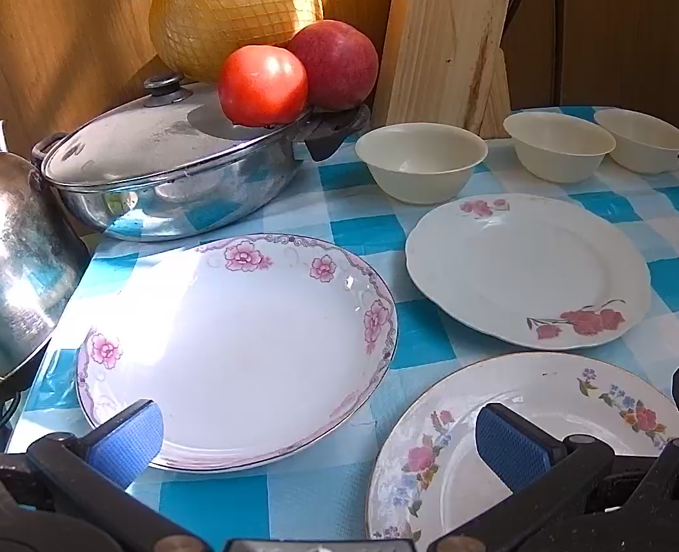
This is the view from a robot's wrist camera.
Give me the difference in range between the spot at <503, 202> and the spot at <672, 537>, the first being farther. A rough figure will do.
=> Approximately 32 cm.
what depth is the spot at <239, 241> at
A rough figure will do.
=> Approximately 33 cm.
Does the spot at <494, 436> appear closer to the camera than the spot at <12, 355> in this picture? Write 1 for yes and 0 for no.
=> 1
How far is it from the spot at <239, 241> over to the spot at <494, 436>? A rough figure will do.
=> Approximately 24 cm.
